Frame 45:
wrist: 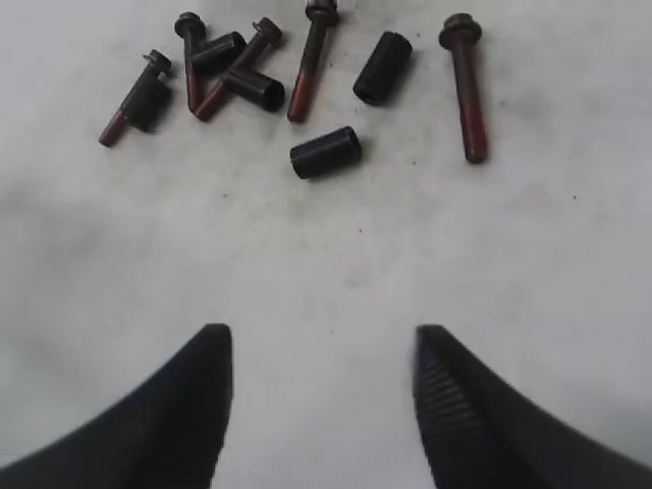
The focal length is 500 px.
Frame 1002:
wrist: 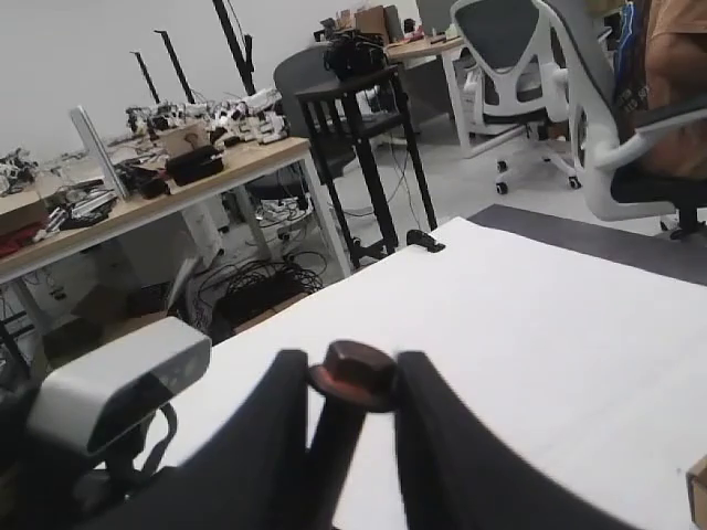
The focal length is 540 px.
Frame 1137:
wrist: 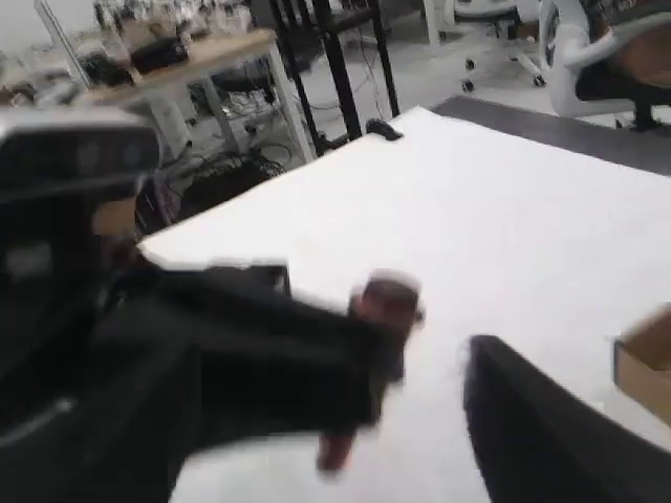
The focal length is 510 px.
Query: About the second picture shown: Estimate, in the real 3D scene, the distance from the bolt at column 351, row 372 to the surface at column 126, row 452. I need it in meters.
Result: 0.136 m
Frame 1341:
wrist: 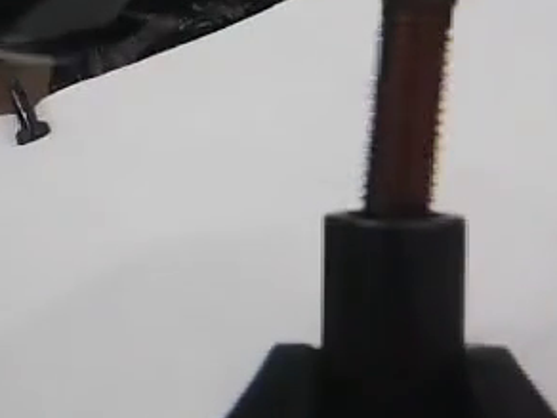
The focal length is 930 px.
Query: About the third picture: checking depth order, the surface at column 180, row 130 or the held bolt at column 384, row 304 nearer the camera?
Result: the held bolt at column 384, row 304
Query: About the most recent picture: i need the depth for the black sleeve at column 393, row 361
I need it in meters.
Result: 0.106 m
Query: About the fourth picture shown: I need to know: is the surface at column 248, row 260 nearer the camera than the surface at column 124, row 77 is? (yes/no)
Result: yes
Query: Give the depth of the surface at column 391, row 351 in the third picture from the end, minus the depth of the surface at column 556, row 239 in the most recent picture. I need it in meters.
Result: 0.169 m
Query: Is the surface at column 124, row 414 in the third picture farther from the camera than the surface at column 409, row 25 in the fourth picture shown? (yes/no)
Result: no
